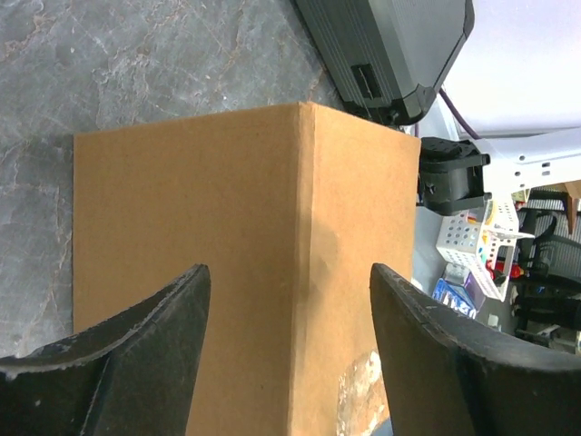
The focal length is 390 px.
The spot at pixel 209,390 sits 0.176 m from the camera.
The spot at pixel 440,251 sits 0.779 m from the camera.
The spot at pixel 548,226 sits 3.704 m from the camera.
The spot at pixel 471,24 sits 0.518 m from the camera.
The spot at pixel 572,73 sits 0.636 m from the camera.
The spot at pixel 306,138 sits 0.146 m from the camera.
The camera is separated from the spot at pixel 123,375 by 0.071 m.
